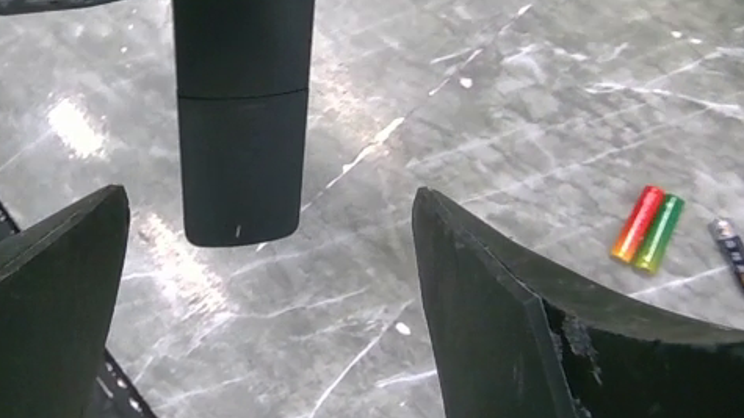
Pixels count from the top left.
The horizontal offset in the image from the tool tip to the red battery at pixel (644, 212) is 19.1 centimeters right.
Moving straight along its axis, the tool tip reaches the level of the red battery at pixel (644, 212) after 9.1 centimeters.
